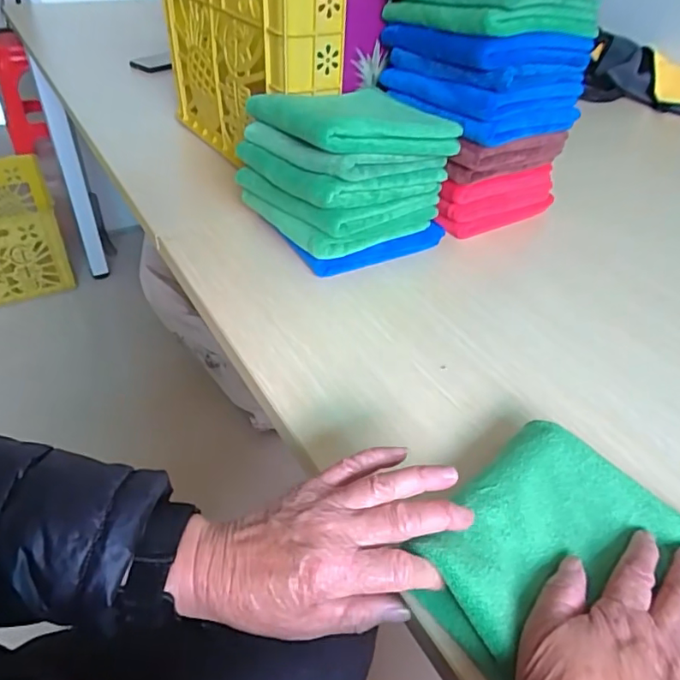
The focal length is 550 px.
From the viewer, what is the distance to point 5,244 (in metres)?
1.83

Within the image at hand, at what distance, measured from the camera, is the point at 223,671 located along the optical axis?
40.4cm

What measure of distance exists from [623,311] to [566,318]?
77 millimetres

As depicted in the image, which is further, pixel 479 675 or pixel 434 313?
pixel 434 313

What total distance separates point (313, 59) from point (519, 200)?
1.035 feet

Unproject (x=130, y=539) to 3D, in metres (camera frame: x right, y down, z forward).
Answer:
(-0.112, 0.107, 0.291)

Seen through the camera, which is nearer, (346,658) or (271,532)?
(271,532)

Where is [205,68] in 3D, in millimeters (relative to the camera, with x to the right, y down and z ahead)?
(-205, -411, 827)

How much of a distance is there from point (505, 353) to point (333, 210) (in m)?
0.22

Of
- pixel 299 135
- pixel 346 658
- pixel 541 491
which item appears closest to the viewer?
pixel 541 491

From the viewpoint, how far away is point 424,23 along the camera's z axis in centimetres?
65.0

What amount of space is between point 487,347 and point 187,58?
0.69 m

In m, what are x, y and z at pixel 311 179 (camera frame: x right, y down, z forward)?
(-0.029, -0.161, 0.548)

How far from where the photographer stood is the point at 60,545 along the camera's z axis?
0.28 m

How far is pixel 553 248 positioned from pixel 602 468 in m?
0.37

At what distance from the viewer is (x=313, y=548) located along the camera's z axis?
0.29 m

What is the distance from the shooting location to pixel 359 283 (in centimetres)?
61.0

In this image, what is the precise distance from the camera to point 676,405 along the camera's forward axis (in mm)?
493

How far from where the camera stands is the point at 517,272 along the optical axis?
2.078ft

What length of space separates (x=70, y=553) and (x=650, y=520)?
1.144ft

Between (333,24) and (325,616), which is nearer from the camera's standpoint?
(325,616)

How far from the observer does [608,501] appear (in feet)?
1.18

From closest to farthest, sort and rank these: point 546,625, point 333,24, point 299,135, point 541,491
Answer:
point 546,625
point 541,491
point 299,135
point 333,24
